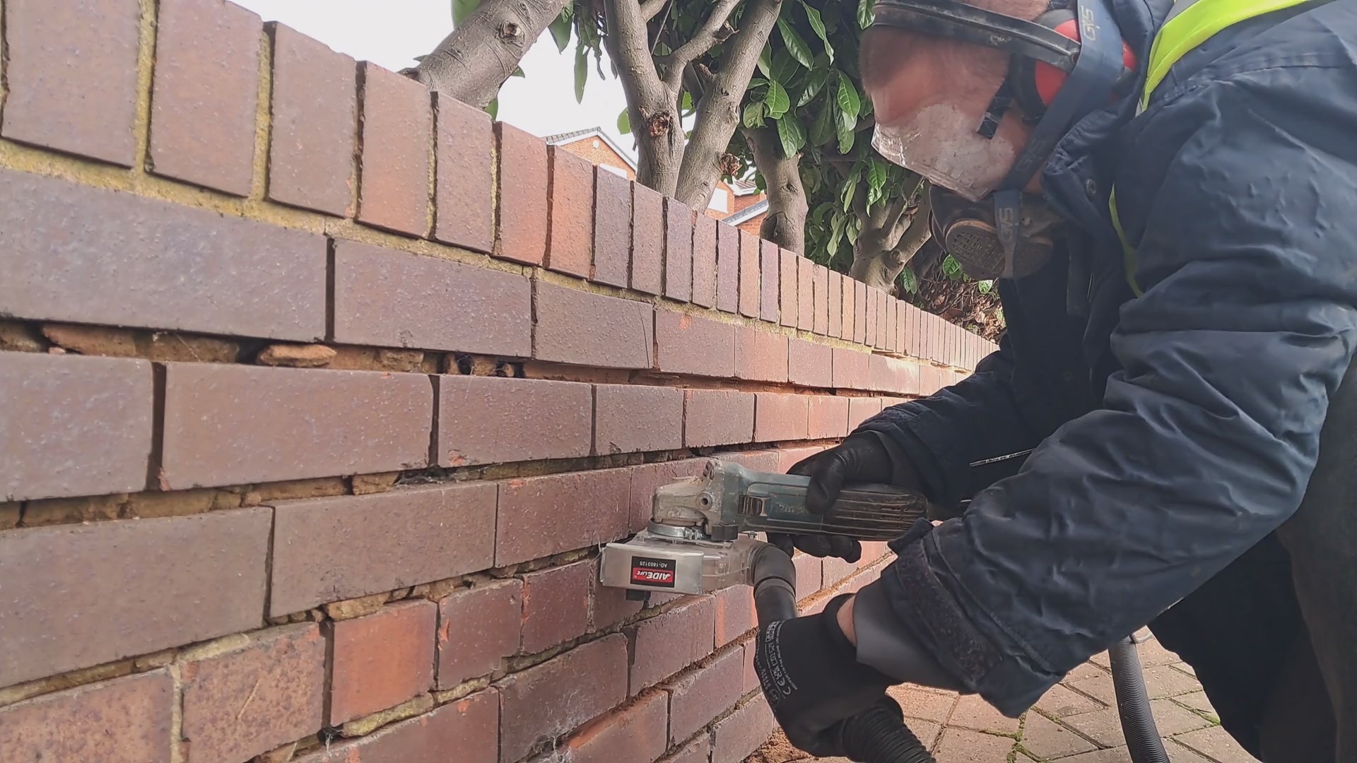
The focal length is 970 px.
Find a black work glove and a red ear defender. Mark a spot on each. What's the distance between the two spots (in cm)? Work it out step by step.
Black work glove: at (814, 677), depth: about 69.0 cm
Red ear defender: at (1047, 75), depth: about 75.2 cm
Difference in the image plane: about 48.7 cm
Depth difference = 75.2 - 69.0 = 6.2 cm
Straight-line distance = sqrt(difference in the image plane^2 + depth difference^2) = sqrt(48.7^2 + 6.2^2) = 49.1 cm
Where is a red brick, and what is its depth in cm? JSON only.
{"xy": [290, 422], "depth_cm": 62.4}
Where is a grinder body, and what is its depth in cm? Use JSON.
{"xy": [728, 521], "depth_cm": 93.0}
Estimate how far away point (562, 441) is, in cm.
85.8
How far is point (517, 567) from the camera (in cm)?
82.7
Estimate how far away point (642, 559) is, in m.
0.87
